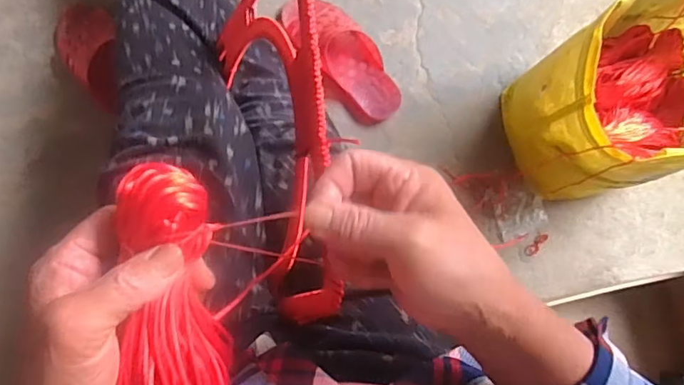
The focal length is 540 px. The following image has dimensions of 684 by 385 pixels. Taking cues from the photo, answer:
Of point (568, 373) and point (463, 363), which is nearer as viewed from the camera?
point (568, 373)

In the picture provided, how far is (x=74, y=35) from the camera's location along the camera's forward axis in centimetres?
78.4

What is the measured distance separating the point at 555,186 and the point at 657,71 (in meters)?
0.20

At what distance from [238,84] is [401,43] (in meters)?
0.35

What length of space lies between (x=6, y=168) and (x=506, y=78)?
774 millimetres

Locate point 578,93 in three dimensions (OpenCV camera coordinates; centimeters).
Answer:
(27.1, -11.2, 63.7)

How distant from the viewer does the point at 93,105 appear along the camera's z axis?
75.3cm

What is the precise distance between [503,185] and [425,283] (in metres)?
0.58

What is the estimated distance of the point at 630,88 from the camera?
731 mm

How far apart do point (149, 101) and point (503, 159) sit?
1.784 ft

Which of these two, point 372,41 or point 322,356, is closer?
point 322,356

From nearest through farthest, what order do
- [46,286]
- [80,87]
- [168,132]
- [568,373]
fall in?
[46,286], [568,373], [168,132], [80,87]

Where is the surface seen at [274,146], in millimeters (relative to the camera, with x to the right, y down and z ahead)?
(-69, -45, 546)

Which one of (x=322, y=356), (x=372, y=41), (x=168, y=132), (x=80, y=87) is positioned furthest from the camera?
(x=372, y=41)

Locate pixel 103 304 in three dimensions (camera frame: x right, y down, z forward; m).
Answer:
(-0.111, 0.052, 0.243)

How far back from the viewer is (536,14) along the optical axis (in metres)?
0.91

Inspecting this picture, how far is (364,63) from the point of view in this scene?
848 mm

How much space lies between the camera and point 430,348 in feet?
1.28

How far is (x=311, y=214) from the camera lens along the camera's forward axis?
0.950 ft

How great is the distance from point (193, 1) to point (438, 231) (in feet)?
1.60

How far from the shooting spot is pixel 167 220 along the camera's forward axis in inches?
10.15

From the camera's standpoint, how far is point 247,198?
20.55 inches

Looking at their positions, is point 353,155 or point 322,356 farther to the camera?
point 322,356
